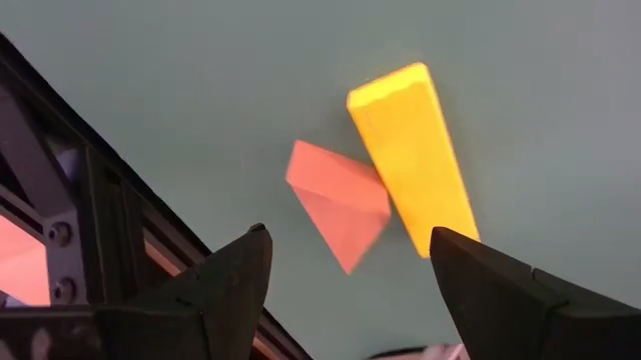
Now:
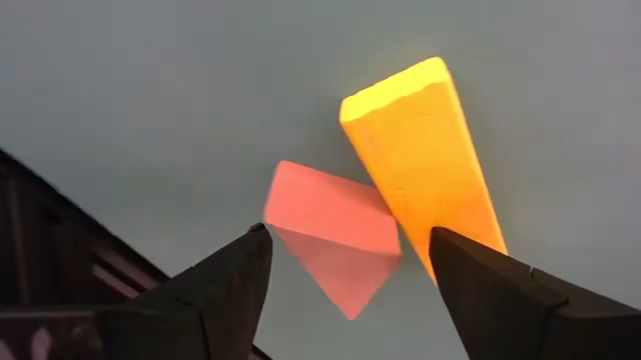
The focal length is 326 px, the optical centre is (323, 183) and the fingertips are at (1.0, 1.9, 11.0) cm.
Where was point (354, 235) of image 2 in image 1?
[354, 197]
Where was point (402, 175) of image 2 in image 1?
[395, 156]
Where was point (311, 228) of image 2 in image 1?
[322, 190]
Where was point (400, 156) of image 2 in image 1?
[393, 139]
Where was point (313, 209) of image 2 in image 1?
[323, 175]
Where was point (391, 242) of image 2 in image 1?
[383, 206]
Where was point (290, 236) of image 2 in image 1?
[306, 195]
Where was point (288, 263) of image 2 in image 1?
[302, 218]
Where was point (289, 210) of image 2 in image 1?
[306, 173]
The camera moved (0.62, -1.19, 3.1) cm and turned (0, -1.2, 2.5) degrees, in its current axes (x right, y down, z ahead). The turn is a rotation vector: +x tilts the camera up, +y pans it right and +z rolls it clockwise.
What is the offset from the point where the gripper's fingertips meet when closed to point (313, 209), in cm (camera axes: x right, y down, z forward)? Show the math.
In image 1: (323, 175)
Lens distortion: small
Without the rotation = (323, 175) rotated by (0, 1.2, -2.5) degrees = (329, 175)
Parallax in y = 175 − 209 = -34 px
Pixels from centre = 175 − 183 = -8 px
Depth = (focal length × move down − pixels from centre × move ahead) ÷ parallax = (326 × (-1.19) − (-8) × 3.1) ÷ (-34) = (-387.94 − (-24.8)) ÷ (-34) = -363.14 ÷ (-34) = 10.7 cm
Right of the camera = (x − centre x) × depth ÷ focal length = (313 − 323) × 10.7 ÷ 326 = -0.3 cm
Down from the camera = (y − centre y) × depth ÷ focal length = (209 − 183) × 10.7 ÷ 326 = 0.9 cm
Offset = (right, down, depth) − fingertips = (-0.3, 0.9, 10.7) − (1.0, 1.9, 11.0) = (-1.3, -1.0, -0.3) cm
Is that point where the fingertips would close? maybe
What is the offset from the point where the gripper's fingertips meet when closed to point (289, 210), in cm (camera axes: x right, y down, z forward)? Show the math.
In image 1: (306, 173)
Lens distortion: small
Without the rotation = (306, 173) rotated by (0, 1.2, -2.5) degrees = (312, 174)
Parallax in y = 174 − 210 = -36 px
Pixels from centre = 174 − 183 = -9 px
Depth = (focal length × move down − pixels from centre × move ahead) ÷ parallax = (326 × (-1.19) − (-9) × 3.1) ÷ (-36) = (-387.94 − (-27.9)) ÷ (-36) = -360.04 ÷ (-36) = 10.0 cm
Right of the camera = (x − centre x) × depth ÷ focal length = (289 − 323) × 10.0 ÷ 326 = -1.0 cm
Down from the camera = (y − centre y) × depth ÷ focal length = (210 − 183) × 10.0 ÷ 326 = 0.8 cm
Offset = (right, down, depth) − fingertips = (-1.0, 0.8, 10.0) − (1.0, 1.9, 11.0) = (-2.0, -1.1, -1.0) cm
Is that point where the fingertips would close? maybe
